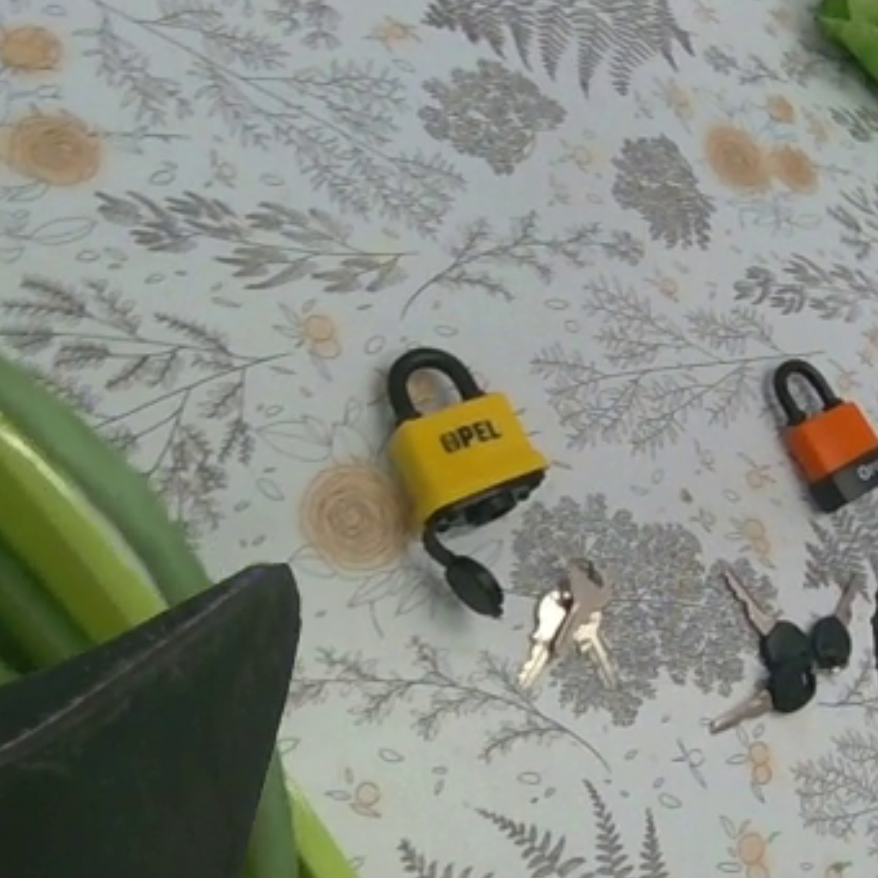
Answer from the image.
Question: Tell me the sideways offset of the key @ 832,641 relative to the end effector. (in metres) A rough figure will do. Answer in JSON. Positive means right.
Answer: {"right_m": 0.11}

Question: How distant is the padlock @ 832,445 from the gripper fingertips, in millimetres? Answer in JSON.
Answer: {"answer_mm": 330}

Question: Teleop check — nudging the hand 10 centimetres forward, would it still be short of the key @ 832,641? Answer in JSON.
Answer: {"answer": true}

